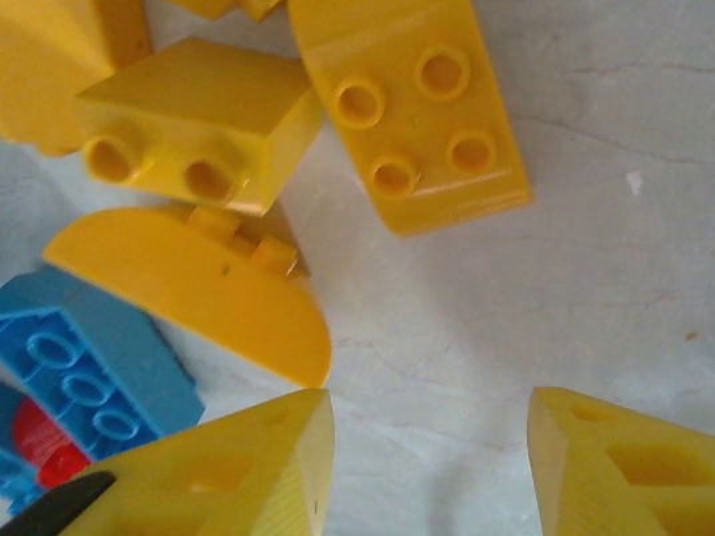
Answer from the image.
1. To slide the blue brick @ (90, 356) to the nearest side edge of the photo, which way should it move, right or left?
(A) right (B) left
B
2. Between saying the blue brick @ (90, 356) is on the photo's right and saying it is on the photo's left, which is accurate, the first or the second?
(A) the second (B) the first
A
3. To place a cup beside the yellow brick @ (208, 123) on the side away from the yellow lego @ (387, 30), should it go right or left of the yellow brick @ (208, 123) in the image?
(A) left (B) right
A
4. Looking from the bottom of the picture upward, is the blue brick @ (90, 356) seen later than the yellow lego @ (387, 30)?
(A) yes (B) no
B
5. After the yellow brick @ (208, 123) and the yellow lego @ (387, 30) trade places, the yellow brick @ (208, 123) ends up on which side of where it started in the image, left or right?
(A) left (B) right
B
6. If a radar at the camera scanned the scene, which of the yellow brick @ (208, 123) or the blue brick @ (90, 356) would give the longer echo delay?
(A) the blue brick (B) the yellow brick
A
